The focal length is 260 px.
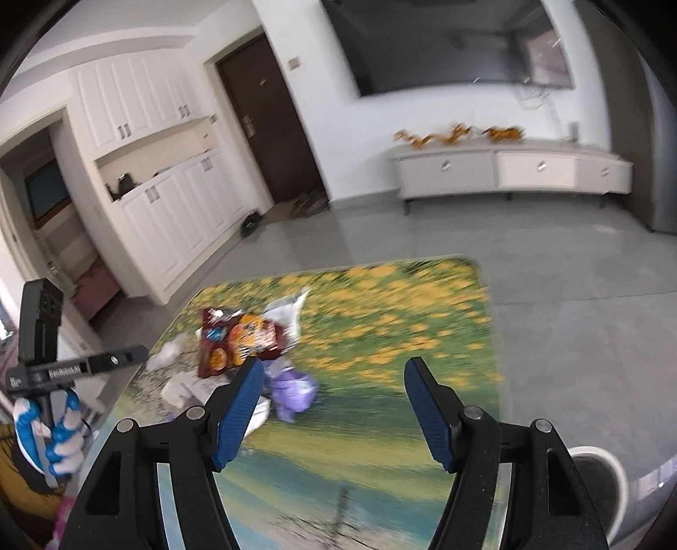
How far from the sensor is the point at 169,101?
1.554 metres

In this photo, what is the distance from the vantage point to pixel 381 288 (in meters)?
0.372

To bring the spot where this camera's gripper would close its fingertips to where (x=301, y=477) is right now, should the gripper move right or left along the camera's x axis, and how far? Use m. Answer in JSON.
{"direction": "left", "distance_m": 0.031}

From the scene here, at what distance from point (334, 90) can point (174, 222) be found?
5.368 feet

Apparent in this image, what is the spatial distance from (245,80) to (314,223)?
1872 millimetres

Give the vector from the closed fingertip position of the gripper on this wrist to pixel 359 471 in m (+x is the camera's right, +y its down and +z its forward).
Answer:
(0.021, 0.115, 0.056)

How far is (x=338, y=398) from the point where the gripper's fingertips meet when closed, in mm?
143

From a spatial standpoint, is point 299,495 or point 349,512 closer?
point 349,512

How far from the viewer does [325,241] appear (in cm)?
165.3

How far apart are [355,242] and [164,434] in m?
1.503

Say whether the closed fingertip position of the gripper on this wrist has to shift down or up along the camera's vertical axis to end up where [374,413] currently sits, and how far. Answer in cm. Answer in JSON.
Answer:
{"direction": "down", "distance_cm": 7.6}

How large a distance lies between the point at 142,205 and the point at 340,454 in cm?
217.9

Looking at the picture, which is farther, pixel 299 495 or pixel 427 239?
pixel 427 239

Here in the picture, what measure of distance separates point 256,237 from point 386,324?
209.1 centimetres

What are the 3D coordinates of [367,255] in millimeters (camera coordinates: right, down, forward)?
(177, -205, 1354)

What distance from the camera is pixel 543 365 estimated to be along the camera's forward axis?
0.576 metres

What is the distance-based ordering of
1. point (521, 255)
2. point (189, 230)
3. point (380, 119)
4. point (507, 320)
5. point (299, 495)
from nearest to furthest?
point (299, 495), point (507, 320), point (521, 255), point (380, 119), point (189, 230)

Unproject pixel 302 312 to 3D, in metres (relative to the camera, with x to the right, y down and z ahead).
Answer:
(-0.047, 0.027, 0.386)

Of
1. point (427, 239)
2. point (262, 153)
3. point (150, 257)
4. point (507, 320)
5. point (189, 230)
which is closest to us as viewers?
point (507, 320)

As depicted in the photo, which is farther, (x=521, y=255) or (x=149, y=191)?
(x=149, y=191)

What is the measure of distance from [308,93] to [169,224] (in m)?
1.506

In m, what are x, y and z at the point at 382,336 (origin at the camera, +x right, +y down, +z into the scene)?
(0.057, 0.049, 0.301)

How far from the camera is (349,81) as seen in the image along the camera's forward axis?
4.312ft

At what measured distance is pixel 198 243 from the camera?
2101 mm

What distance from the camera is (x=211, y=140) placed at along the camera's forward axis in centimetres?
222.5

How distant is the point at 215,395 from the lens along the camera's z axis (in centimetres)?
8.3

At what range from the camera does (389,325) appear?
1.017ft
